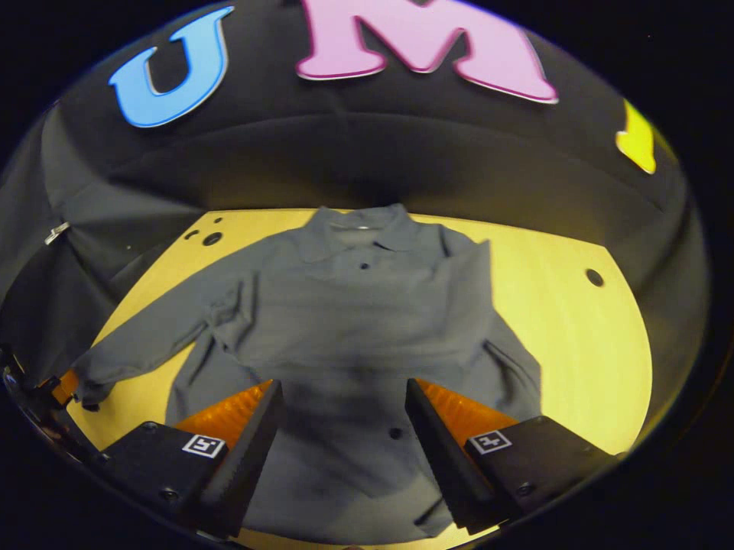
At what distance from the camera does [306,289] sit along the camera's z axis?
34.3 centimetres

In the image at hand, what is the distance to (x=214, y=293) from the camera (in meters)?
0.33

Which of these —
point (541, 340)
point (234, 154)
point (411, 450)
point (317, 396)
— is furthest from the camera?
point (234, 154)

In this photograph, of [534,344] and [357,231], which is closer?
[534,344]

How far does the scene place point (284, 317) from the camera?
29.8cm

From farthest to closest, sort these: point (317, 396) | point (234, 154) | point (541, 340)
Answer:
point (234, 154) → point (541, 340) → point (317, 396)

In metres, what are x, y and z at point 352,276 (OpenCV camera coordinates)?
(-0.021, 0.003, 0.366)

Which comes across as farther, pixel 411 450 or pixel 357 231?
pixel 357 231

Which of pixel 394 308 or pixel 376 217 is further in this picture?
pixel 376 217

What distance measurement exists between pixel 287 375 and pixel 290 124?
0.41 metres

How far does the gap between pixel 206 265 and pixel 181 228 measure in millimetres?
324

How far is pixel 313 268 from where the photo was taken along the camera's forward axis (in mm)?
385

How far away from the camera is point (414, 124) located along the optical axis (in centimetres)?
29.4

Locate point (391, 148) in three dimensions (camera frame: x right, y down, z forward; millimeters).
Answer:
(46, -230, 344)

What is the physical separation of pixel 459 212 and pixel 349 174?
0.23 m

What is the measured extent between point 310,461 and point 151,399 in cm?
25.2

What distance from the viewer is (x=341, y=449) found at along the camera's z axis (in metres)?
0.18

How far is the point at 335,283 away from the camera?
0.36 metres

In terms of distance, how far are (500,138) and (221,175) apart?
1.805 ft

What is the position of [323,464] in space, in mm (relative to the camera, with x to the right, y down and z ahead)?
(-34, 202, 161)

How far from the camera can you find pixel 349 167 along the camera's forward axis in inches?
15.69

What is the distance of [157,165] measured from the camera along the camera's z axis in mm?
364

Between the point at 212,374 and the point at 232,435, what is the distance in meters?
0.23
